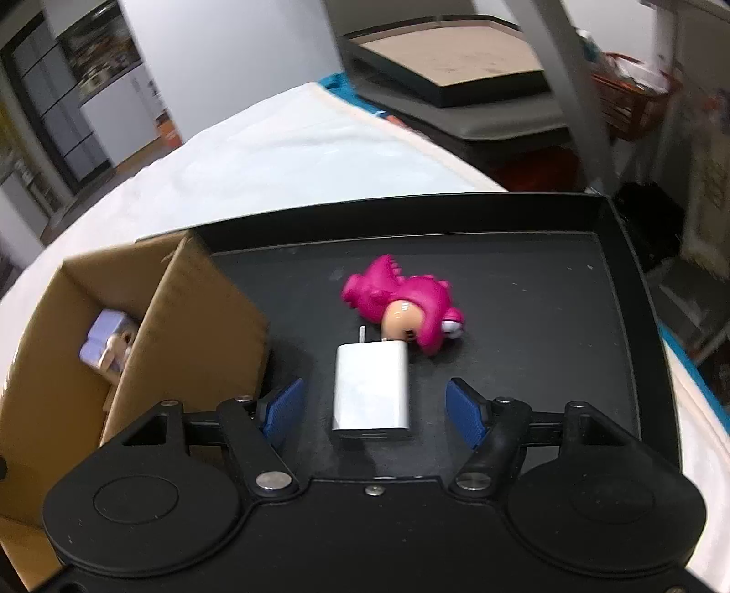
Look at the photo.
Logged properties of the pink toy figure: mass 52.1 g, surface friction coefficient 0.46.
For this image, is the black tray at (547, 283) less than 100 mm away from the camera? no
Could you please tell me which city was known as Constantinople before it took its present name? Istanbul was formerly known as Constantinople.
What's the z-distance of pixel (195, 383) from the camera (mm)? 131 mm
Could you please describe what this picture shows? A black gripper with blue-tipped jaws is open around a white charger in a black tray, with a bright pink toy figure behind it and an open cardboard box holding a small purple item on the left.
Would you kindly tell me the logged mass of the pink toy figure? The logged mass of the pink toy figure is 52.1 g.
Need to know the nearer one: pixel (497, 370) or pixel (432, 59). pixel (497, 370)
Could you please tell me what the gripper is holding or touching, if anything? The gripper does not appear to be holding or touching anything.
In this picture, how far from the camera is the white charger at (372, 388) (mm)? 165 mm
